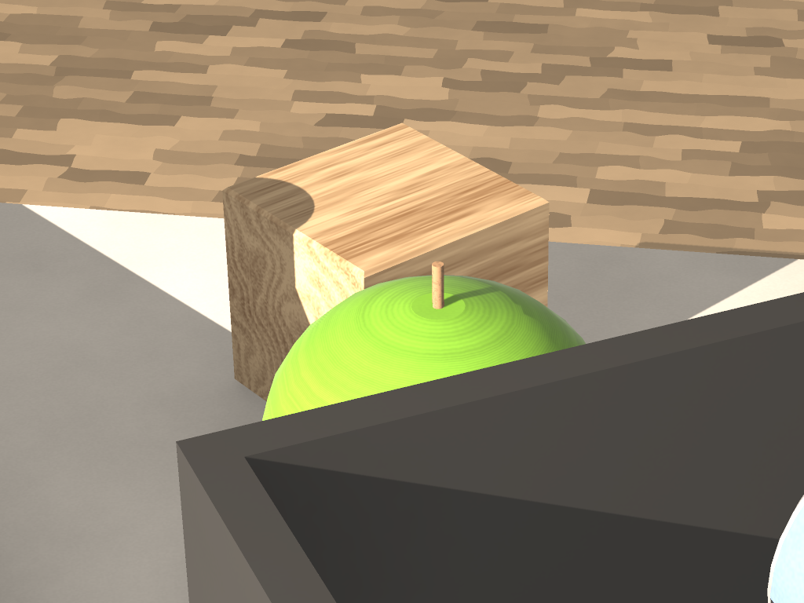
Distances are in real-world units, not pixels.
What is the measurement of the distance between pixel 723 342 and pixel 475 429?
4.6cm

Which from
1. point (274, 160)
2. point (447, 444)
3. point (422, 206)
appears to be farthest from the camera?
point (274, 160)

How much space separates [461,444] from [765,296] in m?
0.276

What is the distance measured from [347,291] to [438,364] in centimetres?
7.1

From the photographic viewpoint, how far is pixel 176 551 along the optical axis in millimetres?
540

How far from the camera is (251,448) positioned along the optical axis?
0.362m

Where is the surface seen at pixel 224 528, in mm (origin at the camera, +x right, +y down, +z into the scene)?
(-26, 34, 345)

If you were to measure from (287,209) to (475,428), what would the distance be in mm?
197

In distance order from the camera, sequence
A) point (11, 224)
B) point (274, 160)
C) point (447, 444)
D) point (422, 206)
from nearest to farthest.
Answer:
1. point (447, 444)
2. point (422, 206)
3. point (11, 224)
4. point (274, 160)

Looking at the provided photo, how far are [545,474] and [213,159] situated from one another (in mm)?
1957

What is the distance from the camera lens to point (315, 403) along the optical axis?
18.98 inches

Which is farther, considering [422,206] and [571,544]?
[422,206]

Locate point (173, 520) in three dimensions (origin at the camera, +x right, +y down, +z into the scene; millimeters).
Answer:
(-54, 52, 550)

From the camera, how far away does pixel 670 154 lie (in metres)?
2.315

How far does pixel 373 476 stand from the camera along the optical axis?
14.63 inches

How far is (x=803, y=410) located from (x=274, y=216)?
0.192m

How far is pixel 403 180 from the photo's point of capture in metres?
0.575

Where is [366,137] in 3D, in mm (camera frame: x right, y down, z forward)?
(-9, -42, 596)

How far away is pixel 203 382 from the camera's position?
0.603 metres

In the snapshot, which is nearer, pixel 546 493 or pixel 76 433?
pixel 546 493

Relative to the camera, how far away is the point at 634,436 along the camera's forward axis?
38.9 cm

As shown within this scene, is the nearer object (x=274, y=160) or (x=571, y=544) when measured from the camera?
(x=571, y=544)

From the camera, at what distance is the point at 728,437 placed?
0.398 m
